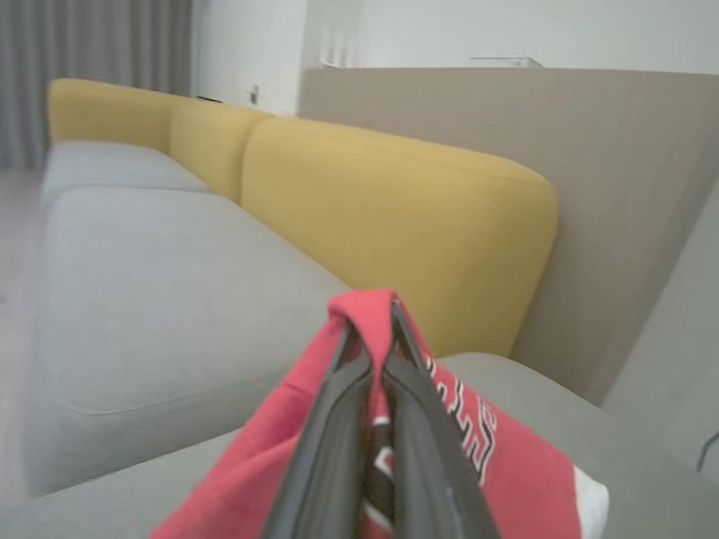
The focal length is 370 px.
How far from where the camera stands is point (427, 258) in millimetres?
716

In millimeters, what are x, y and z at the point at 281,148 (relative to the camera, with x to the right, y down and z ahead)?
(-252, -392, 1217)

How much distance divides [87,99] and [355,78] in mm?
1664

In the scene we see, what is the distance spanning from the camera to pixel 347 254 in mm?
919

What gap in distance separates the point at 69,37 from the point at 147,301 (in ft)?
9.886

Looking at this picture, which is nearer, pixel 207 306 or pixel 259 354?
pixel 259 354

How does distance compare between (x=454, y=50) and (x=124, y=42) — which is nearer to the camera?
(x=454, y=50)

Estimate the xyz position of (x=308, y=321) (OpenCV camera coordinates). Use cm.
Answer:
(-8.8, 9.0, 63.3)

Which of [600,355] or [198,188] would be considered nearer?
[600,355]

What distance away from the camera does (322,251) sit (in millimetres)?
1010

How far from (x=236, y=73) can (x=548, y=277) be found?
85.54 inches

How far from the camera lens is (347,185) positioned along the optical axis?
0.919 meters

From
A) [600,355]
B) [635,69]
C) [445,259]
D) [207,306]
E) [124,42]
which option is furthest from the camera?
[124,42]

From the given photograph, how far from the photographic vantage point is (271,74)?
6.137 feet

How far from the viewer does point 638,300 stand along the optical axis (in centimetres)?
74.6

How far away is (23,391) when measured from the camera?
806mm

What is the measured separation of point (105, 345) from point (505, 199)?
2.177 feet

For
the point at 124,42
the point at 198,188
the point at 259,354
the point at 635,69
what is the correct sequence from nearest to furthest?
the point at 259,354
the point at 635,69
the point at 198,188
the point at 124,42

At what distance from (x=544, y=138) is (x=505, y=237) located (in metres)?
0.339

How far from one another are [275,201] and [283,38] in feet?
3.260

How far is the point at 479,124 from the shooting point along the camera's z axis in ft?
3.207

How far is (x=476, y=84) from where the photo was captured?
0.975m

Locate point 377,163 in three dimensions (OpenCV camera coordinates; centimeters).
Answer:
(4.3, -24.1, 84.6)
